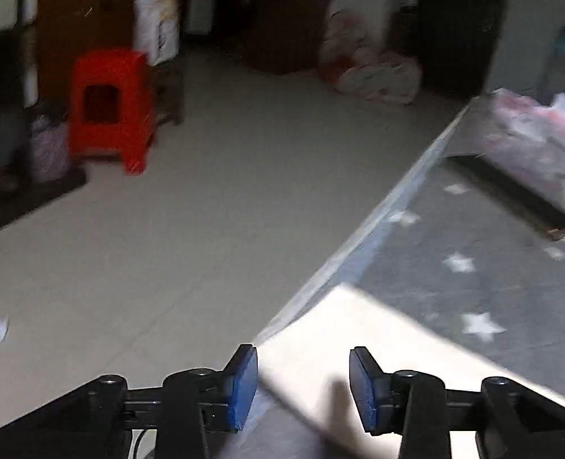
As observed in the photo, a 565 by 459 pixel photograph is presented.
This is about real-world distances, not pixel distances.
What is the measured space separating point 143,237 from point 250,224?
38.7 centimetres

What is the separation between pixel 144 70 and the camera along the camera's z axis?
1673 millimetres

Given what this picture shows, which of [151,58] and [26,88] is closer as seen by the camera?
[26,88]

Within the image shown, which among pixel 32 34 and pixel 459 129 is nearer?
pixel 459 129

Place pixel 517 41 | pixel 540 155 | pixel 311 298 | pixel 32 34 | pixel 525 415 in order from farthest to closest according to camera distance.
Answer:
1. pixel 517 41
2. pixel 32 34
3. pixel 540 155
4. pixel 311 298
5. pixel 525 415

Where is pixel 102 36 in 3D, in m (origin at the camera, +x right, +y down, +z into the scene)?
(-0.844, -0.909, 1.670)

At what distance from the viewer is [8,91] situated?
124.1 cm

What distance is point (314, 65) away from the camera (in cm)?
399.4

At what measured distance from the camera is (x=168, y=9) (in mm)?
1782

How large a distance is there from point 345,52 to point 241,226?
9.596 feet

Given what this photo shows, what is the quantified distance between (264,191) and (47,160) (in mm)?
893

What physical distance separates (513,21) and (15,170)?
189.08 inches

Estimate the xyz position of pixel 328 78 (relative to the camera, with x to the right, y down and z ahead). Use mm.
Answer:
(395, -1338, 3495)

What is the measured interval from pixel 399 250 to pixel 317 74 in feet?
12.456

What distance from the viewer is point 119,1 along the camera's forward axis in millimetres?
1688

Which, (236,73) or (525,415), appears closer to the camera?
(525,415)

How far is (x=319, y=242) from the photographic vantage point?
4.845 ft

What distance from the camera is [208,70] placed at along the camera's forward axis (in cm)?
335.7

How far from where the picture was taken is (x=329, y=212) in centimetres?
166.2

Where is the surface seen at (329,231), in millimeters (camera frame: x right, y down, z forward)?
(176, 8, 1544)

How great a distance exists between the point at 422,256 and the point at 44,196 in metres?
1.526

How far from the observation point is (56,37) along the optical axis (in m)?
1.452

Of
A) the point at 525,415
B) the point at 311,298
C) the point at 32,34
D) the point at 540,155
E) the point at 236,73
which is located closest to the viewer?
the point at 525,415
